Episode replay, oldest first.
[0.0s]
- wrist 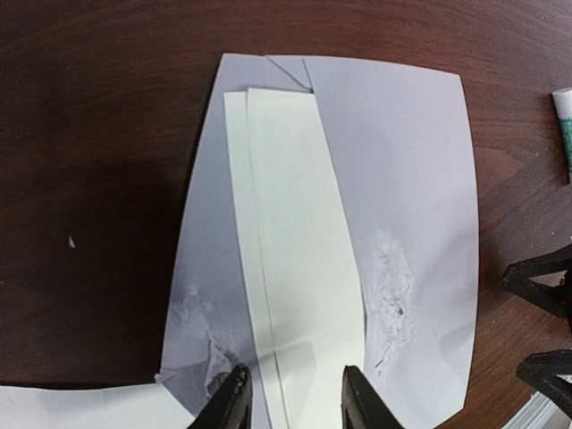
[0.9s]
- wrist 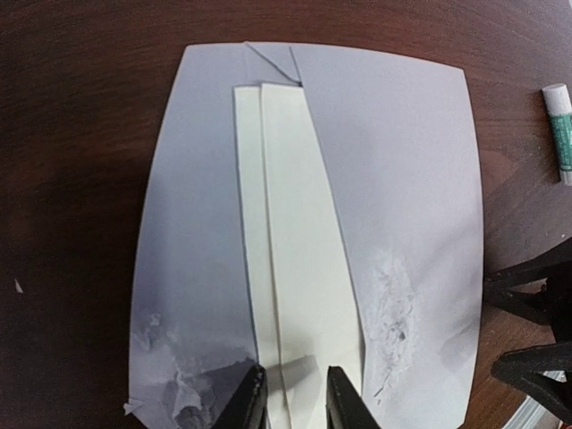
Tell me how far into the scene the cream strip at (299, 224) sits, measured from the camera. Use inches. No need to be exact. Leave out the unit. 4
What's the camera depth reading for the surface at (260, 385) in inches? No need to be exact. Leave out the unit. 3
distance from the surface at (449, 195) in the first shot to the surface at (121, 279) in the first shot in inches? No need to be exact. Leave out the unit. 6
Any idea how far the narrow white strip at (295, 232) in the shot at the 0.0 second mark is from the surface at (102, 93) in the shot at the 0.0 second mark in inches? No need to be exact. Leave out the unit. 4
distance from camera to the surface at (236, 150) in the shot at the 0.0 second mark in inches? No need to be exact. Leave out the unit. 4
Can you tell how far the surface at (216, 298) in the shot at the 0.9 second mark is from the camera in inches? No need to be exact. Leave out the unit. 3
